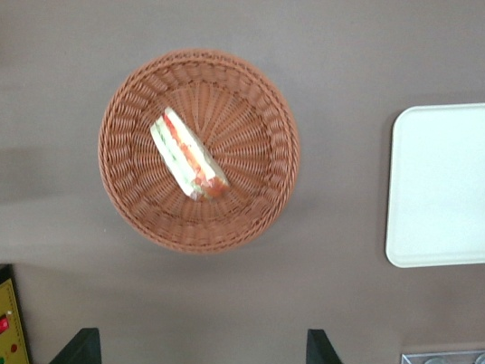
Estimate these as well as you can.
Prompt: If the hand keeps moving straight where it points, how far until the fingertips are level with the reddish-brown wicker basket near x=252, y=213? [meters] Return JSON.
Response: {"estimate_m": 0.399}

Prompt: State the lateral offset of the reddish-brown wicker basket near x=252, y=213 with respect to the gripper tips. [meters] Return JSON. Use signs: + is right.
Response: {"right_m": 0.047}

